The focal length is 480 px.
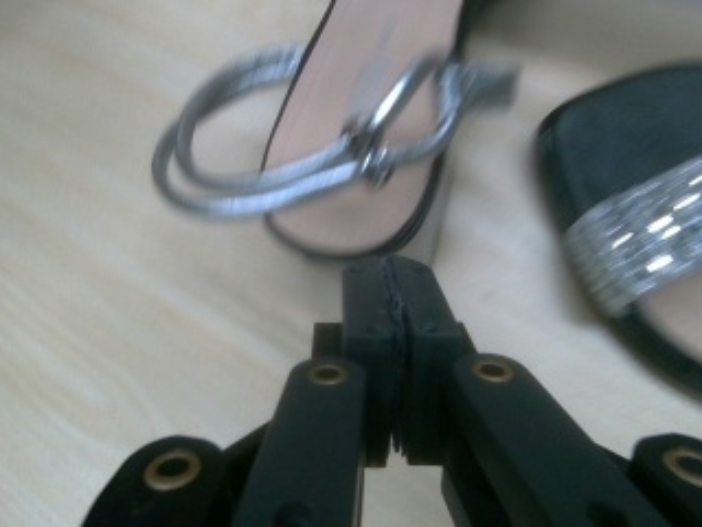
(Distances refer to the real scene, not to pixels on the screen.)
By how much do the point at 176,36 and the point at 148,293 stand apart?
127mm

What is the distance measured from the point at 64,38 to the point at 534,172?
0.24 meters

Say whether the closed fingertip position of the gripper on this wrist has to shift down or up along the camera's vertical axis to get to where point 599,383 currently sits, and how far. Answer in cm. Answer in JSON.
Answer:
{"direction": "down", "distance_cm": 3.3}

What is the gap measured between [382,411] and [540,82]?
164 millimetres

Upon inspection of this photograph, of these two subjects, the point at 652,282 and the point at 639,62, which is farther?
the point at 639,62

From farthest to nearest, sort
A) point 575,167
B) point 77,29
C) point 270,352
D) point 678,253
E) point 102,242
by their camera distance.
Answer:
point 77,29, point 102,242, point 270,352, point 575,167, point 678,253

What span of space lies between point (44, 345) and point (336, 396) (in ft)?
0.60

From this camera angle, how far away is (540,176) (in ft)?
0.54

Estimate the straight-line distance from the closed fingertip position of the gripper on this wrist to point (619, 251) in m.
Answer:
0.07

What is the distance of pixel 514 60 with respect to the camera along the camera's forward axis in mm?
194

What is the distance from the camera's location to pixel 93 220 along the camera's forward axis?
20.9cm

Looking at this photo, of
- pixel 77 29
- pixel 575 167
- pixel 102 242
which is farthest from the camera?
pixel 77 29

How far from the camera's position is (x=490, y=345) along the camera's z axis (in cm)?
16.8

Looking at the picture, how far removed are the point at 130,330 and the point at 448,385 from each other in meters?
0.16

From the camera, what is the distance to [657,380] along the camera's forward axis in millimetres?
156

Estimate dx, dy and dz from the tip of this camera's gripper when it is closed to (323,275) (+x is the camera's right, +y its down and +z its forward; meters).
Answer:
(-0.017, -0.002, 0.072)

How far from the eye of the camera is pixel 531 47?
0.20 metres

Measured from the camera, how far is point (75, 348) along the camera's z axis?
0.639 feet

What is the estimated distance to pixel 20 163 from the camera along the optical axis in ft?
0.74

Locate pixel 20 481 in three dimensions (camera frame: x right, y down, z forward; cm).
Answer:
(-13.1, 8.6, 18.4)

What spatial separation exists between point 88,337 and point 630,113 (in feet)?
0.72

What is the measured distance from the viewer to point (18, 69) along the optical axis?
24.1 cm

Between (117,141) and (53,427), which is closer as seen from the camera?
(53,427)

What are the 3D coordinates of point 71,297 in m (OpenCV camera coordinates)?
(-0.120, 0.015, 0.201)

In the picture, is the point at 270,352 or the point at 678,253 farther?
the point at 270,352

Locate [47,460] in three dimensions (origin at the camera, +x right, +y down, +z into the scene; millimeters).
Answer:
(-120, 78, 184)

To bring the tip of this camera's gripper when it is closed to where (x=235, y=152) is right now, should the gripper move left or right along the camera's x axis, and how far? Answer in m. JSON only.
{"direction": "left", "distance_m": 0.056}
